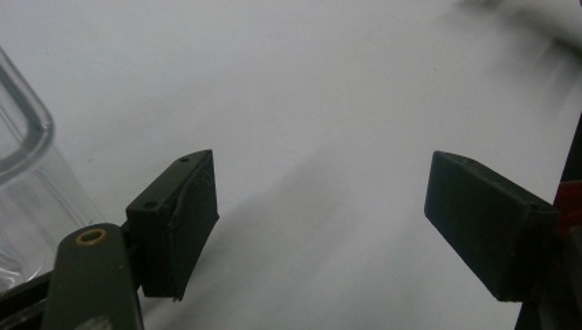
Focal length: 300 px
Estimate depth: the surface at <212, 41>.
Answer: 0.178m.
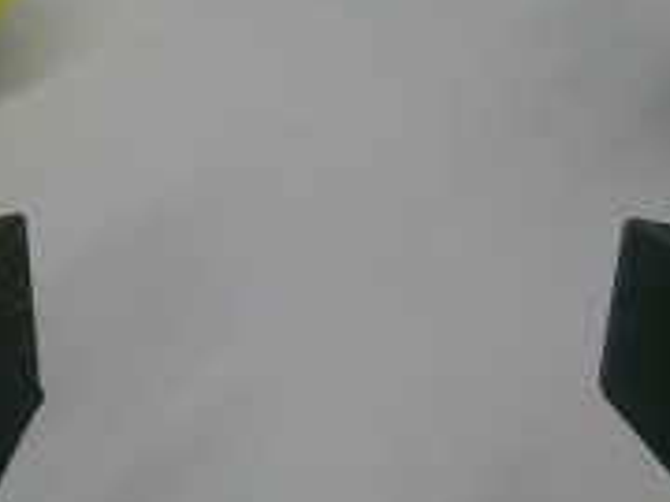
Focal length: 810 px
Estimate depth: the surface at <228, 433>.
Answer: 0.189m.
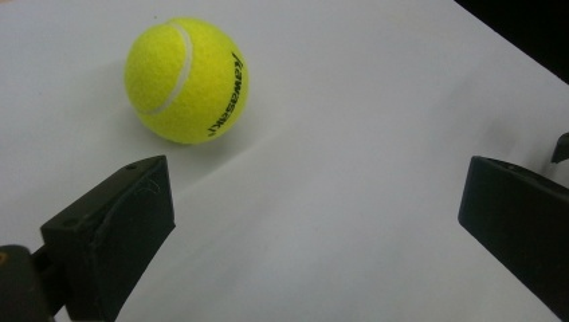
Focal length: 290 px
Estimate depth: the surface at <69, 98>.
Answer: 0.178m.
